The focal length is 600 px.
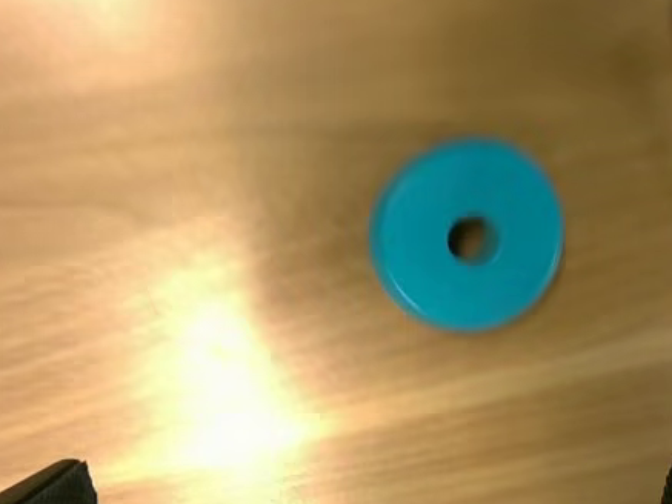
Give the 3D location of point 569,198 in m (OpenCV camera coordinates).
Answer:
(0.081, -0.018, 0.205)

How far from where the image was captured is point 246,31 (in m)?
0.199

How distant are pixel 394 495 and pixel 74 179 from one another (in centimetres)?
15.8

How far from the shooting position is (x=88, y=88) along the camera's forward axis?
7.93 inches

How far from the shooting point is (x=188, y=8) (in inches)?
7.81

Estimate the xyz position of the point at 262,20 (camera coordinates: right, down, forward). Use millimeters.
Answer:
(-23, -74, 199)

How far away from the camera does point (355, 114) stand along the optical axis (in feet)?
0.663

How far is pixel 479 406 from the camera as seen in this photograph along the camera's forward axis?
214 millimetres

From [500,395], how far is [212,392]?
0.103 metres

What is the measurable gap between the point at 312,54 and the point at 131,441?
5.84 inches

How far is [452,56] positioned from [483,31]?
13 mm

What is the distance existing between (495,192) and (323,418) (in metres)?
0.100

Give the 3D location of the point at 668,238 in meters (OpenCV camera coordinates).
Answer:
(0.118, -0.005, 0.206)

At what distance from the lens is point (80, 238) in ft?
0.680

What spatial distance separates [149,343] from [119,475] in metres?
0.051

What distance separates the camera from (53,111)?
20.2 cm

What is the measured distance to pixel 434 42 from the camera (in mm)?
199

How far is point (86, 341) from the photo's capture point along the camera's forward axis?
21.2 centimetres
